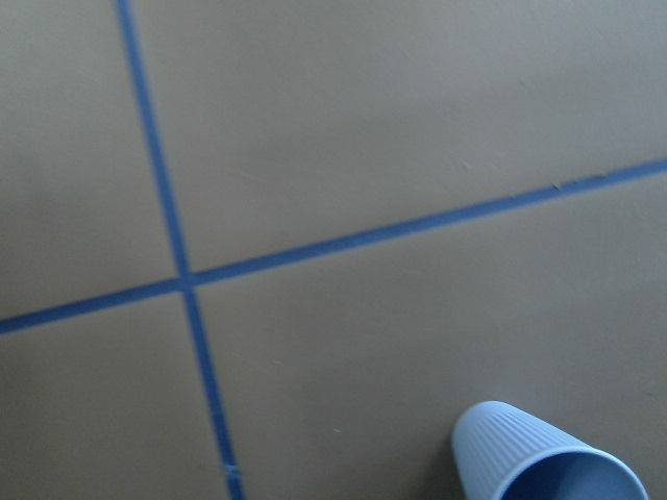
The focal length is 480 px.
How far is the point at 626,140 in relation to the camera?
34.6 centimetres

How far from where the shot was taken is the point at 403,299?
34.0cm

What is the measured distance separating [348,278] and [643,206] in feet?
0.72

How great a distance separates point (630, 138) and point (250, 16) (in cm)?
28.2

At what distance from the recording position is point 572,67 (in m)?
0.34

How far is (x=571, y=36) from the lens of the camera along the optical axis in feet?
1.13

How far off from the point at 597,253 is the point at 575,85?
121 mm

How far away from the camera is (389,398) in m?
0.34

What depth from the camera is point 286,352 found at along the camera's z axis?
0.34 meters

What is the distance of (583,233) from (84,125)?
1.169 ft

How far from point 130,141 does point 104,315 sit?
0.397 feet

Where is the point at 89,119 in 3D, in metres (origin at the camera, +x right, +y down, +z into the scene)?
(-0.168, -0.092, 0.332)

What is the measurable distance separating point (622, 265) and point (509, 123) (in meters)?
0.13

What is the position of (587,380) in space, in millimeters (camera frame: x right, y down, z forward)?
(180, 91, 345)

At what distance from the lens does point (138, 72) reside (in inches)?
13.14

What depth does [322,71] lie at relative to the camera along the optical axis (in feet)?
1.11

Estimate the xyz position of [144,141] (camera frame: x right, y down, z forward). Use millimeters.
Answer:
(-131, -77, 334)

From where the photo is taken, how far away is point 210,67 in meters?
0.34
